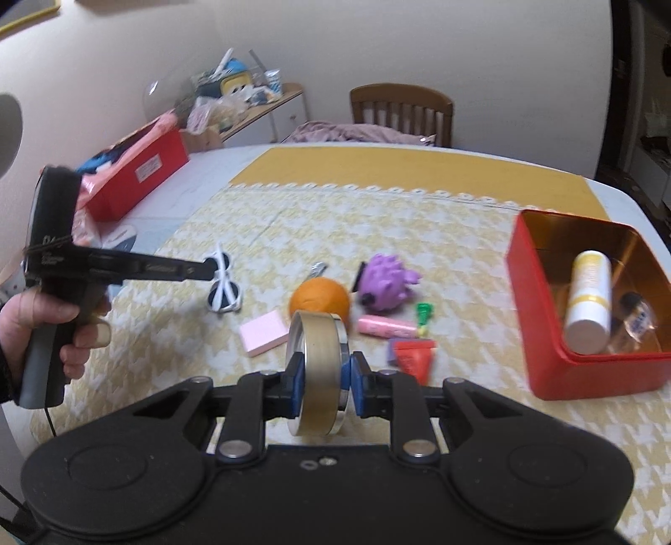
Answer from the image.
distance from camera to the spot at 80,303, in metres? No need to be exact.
about 0.18 m
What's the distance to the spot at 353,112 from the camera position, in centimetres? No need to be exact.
about 113 cm
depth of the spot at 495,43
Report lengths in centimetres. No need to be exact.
about 75 cm
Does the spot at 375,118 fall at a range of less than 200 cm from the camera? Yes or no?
yes
